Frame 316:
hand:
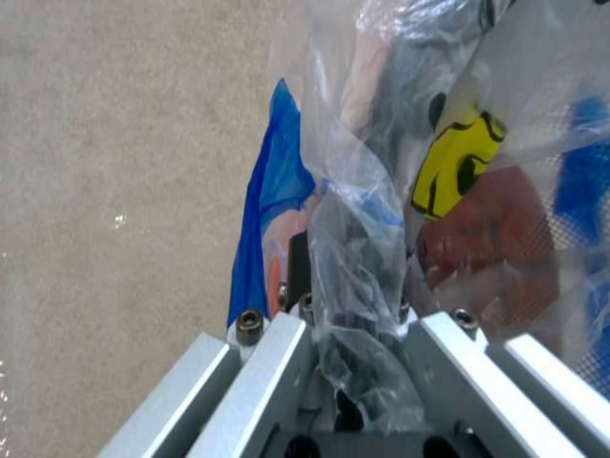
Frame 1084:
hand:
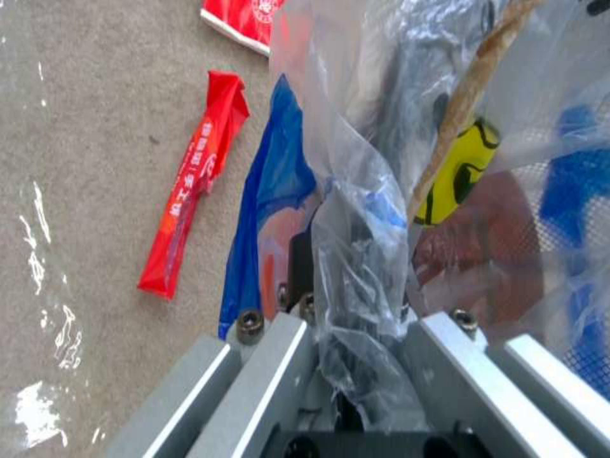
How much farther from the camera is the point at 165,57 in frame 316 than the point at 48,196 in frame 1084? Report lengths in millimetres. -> 284 mm
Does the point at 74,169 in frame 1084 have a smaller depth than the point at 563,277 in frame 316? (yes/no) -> no
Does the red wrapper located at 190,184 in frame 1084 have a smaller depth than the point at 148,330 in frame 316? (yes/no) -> yes
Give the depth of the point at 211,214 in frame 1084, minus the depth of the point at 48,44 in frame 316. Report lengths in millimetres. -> -139 mm
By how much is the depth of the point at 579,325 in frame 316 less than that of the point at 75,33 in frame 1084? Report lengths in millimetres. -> 186 mm
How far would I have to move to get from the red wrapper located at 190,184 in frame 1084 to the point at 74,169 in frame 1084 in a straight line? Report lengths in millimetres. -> around 126 mm
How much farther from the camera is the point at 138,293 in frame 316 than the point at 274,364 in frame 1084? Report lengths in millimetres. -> 383 mm
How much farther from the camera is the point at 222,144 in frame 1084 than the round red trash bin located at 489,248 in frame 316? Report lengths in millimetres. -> 196 mm
